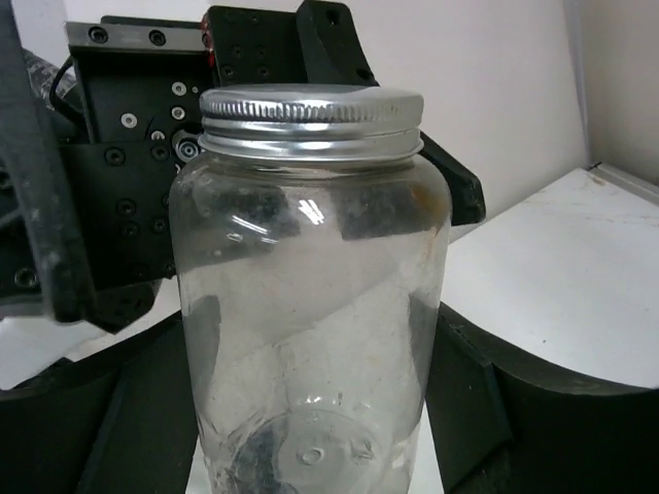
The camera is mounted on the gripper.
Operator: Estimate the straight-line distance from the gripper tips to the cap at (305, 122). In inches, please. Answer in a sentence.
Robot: From the end effector fingertips to the cap at (305, 122) it is 3.4 inches.
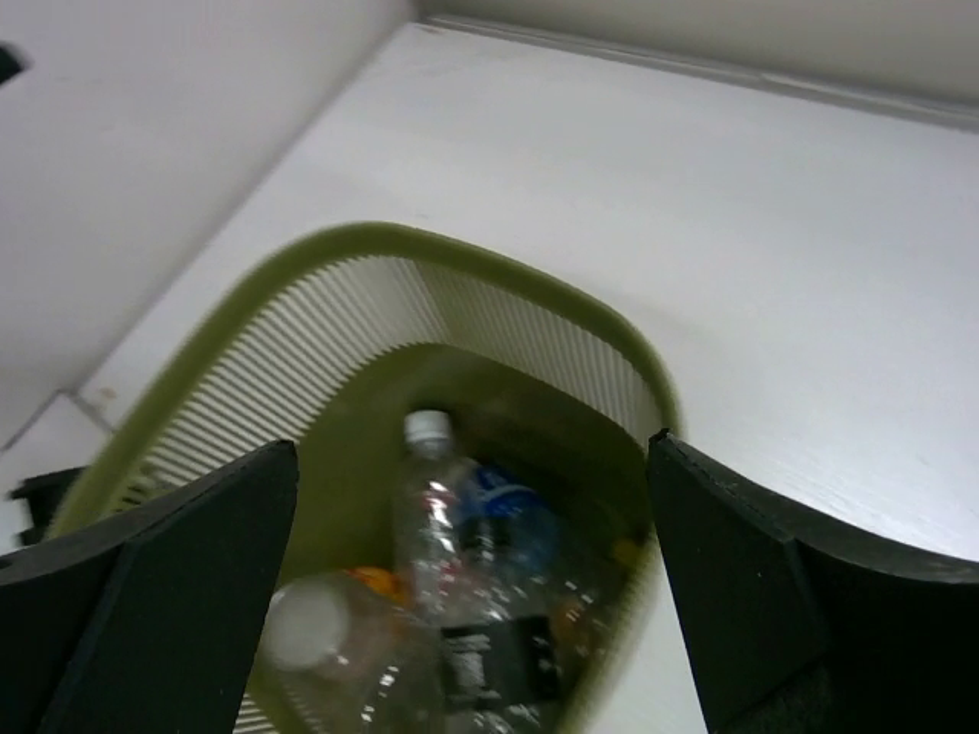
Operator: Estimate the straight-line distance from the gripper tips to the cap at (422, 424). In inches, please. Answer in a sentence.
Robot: From the end effector fingertips to the cap at (422, 424) it is 11.1 inches.
